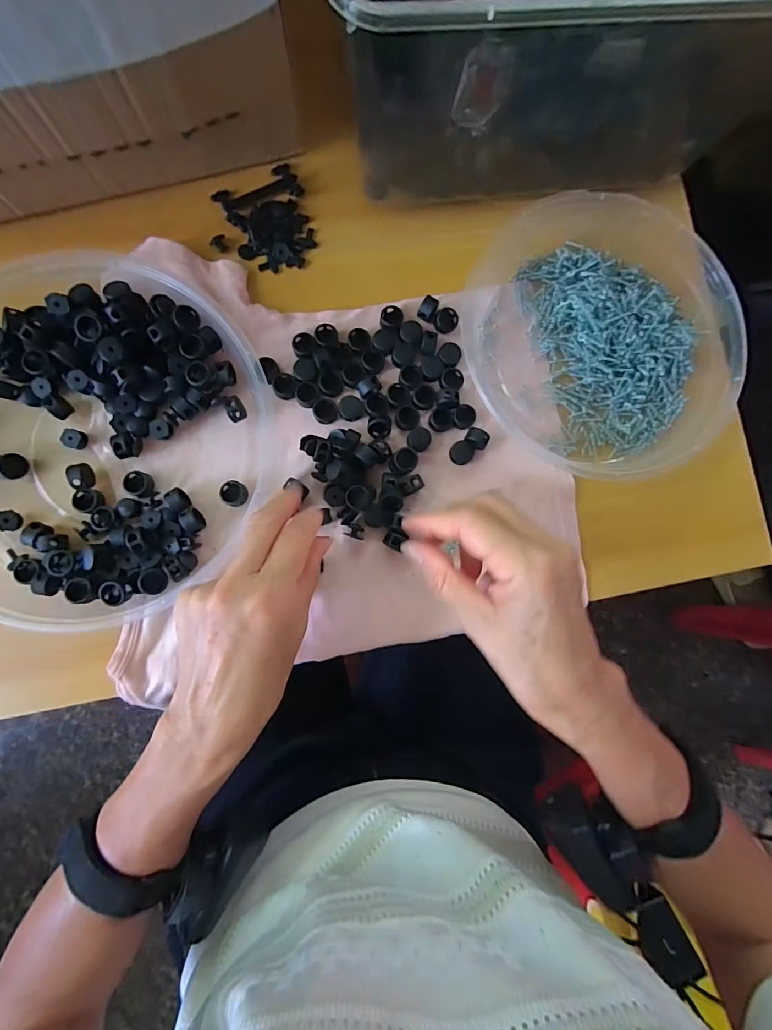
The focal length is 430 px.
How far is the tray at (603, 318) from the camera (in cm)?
31.8
